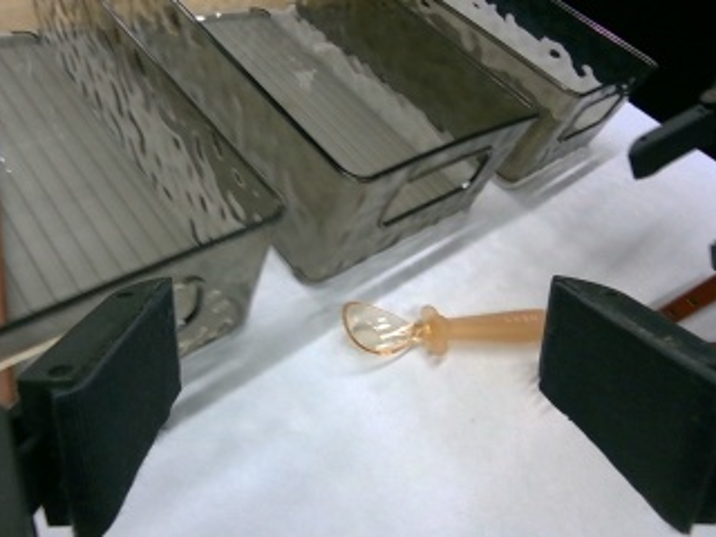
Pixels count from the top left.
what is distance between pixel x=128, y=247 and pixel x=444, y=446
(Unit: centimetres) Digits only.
17.5
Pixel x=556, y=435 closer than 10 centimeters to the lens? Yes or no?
no
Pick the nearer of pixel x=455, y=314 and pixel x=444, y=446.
pixel x=444, y=446
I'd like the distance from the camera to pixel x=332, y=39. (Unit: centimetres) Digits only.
37.9
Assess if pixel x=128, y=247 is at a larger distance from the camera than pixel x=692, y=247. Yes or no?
no
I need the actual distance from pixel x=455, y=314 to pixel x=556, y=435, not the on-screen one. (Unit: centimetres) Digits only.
7.7
